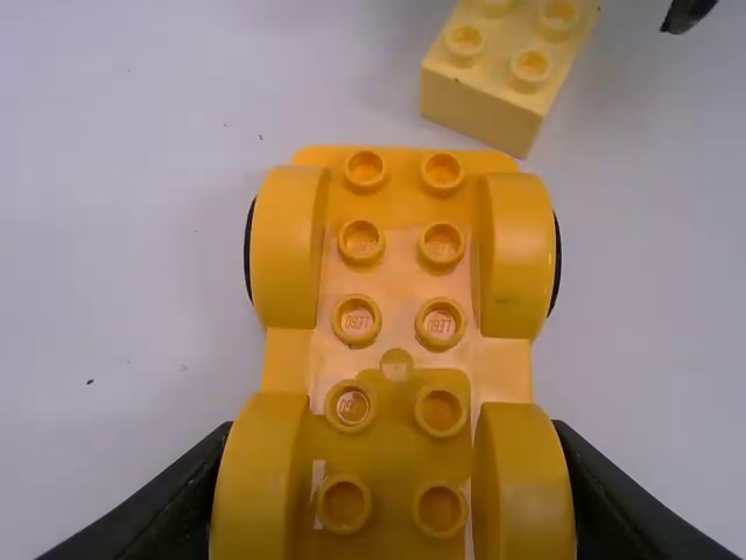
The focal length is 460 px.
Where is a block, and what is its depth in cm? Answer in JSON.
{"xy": [498, 63], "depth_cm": 10.8}
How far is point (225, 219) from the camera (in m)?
0.119
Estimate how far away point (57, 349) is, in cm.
11.1
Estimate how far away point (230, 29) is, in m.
0.136
